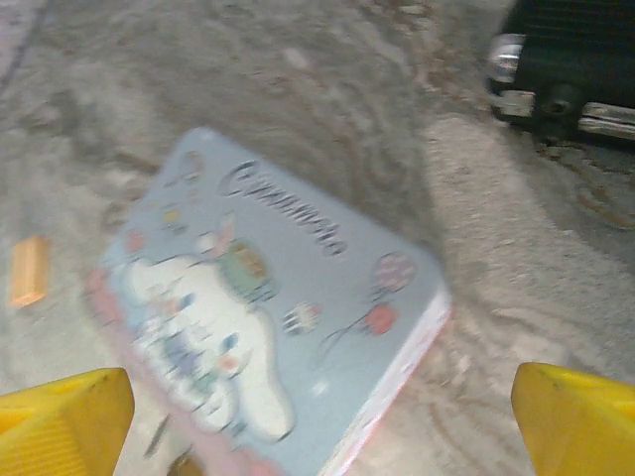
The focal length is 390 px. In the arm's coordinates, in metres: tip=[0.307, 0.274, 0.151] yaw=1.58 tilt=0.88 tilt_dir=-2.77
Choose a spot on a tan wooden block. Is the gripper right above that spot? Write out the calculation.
Tan wooden block: at (28, 269)
Spot straight below the gripper: (388, 383)
Offset right in the picture: about -0.342 m
Offset up in the picture: about 0.104 m
Picture right, in the arm's axes = (cos(yaw), sin(yaw)) = (cos(1.58), sin(1.58)) = (-0.009, 1.000)
Picture up, in the arm's axes = (-sin(yaw), cos(yaw)) = (-1.000, -0.009)
Move = offset right * picture right + offset up * picture up = -0.342 * (-0.009, 1.000) + 0.104 * (-1.000, -0.009) = (-0.101, -0.343) m
Goal = tip + move = (0.307, 0.274) + (-0.101, -0.343) = (0.206, -0.069) m
Distance to move = sqrt((-0.101)^2 + (-0.343)^2) = 0.358 m
Lined up (within 0.02 m)? 0.358 >= 0.02, so no
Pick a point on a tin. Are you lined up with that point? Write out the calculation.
Tin: at (257, 337)
Spot straight below the gripper: (388, 383)
Offset right in the picture: about -0.058 m
Offset up in the picture: about 0.021 m
Picture right, in the arm's axes = (cos(yaw), sin(yaw)) = (cos(1.58), sin(1.58)) = (-0.009, 1.000)
Picture up, in the arm's axes = (-sin(yaw), cos(yaw)) = (-1.000, -0.009)
Move = offset right * picture right + offset up * picture up = -0.058 * (-0.009, 1.000) + 0.021 * (-1.000, -0.009) = (-0.020, -0.058) m
Goal = tip + move = (0.307, 0.274) + (-0.020, -0.058) = (0.287, 0.216) m
Distance to move = sqrt((-0.020)^2 + (-0.058)^2) = 0.061 m
Lined up (within 0.02 m)? 0.061 >= 0.02, so no
